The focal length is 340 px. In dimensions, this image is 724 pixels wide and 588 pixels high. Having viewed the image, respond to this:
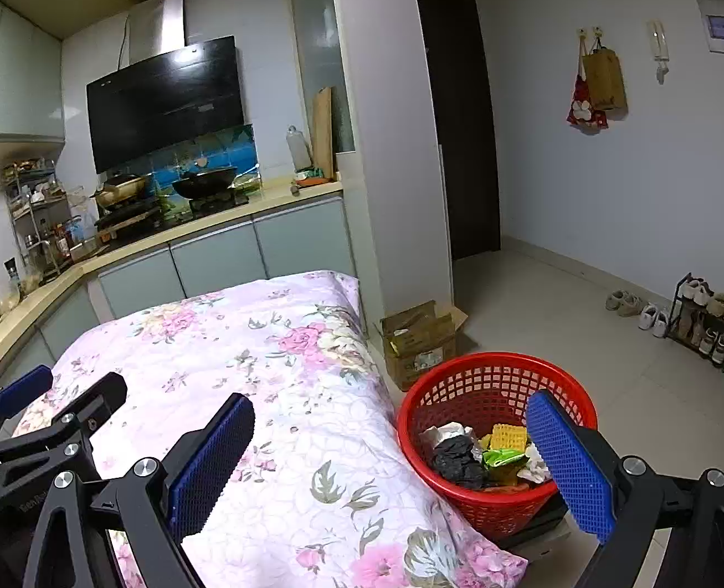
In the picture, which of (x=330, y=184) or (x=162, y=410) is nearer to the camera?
(x=162, y=410)

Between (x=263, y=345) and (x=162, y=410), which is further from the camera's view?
(x=263, y=345)

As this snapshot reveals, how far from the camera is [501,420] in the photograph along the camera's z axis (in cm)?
40.9

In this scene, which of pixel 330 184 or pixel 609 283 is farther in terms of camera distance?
pixel 609 283

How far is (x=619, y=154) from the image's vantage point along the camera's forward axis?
1337mm

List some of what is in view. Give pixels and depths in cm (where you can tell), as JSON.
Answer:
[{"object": "cardboard box", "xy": [421, 340], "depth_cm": 124.8}, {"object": "black crumpled bag", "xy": [457, 458], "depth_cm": 31.6}, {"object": "red mesh basket", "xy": [452, 387]}, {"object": "shoe rack", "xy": [708, 326]}, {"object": "pink floral cloth", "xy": [283, 392], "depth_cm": 37.3}]

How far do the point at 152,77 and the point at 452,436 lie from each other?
1934 mm

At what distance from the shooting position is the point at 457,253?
2.43 meters

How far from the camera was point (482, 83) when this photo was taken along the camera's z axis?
6.554 ft

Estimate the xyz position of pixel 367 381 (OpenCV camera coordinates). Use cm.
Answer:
(0.6, 9.9, 38.1)

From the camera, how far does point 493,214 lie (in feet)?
7.94

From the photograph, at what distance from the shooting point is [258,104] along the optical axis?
1590 mm

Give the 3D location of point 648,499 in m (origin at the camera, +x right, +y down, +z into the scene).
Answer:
(0.060, 0.044, 0.043)

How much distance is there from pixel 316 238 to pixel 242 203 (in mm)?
353

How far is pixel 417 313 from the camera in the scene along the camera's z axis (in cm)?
136.6

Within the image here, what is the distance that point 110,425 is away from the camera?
0.35 m

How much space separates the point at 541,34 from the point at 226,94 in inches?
73.52

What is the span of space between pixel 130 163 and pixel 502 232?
8.548 ft
